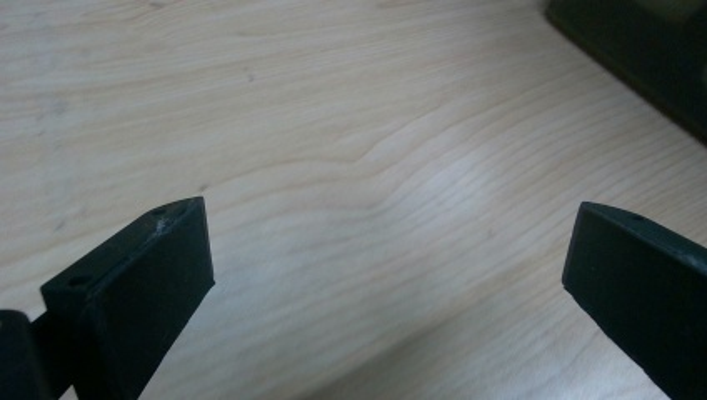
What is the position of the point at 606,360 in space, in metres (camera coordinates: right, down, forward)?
(0.090, 0.057, 0.128)

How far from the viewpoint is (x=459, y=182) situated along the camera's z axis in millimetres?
165

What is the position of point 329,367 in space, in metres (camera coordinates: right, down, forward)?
(-0.008, 0.056, 0.122)

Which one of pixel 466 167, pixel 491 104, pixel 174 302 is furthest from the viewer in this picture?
pixel 491 104

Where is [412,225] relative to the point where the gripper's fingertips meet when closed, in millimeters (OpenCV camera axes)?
(15, 3, 38)

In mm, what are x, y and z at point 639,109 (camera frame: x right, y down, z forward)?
(158, -50, 198)

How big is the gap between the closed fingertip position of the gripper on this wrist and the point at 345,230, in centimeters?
3.8

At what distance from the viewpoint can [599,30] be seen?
224mm

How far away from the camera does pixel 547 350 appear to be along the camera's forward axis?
0.423 feet

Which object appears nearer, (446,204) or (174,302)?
(174,302)

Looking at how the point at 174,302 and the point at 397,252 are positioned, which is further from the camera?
the point at 397,252

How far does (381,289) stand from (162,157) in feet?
0.37

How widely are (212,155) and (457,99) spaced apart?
128 mm

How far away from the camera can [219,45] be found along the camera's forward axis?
0.20m

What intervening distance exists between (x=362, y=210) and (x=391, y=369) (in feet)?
0.20

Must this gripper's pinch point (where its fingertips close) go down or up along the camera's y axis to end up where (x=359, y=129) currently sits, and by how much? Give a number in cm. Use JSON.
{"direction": "up", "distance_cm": 4.2}

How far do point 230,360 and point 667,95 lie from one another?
0.26 meters

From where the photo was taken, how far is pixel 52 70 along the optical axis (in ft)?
0.61

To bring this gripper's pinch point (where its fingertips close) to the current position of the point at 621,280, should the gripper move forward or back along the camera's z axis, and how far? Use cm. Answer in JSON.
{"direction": "back", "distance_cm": 3.9}

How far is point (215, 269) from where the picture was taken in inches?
5.36

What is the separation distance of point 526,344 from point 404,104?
0.403ft

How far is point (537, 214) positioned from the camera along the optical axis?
0.520 ft

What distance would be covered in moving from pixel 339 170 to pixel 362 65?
74mm

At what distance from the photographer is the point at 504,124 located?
0.19 meters

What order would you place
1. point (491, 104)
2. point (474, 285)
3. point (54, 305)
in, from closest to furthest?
point (54, 305), point (474, 285), point (491, 104)

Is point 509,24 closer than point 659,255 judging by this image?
No

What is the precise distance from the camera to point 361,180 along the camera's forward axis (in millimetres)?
162
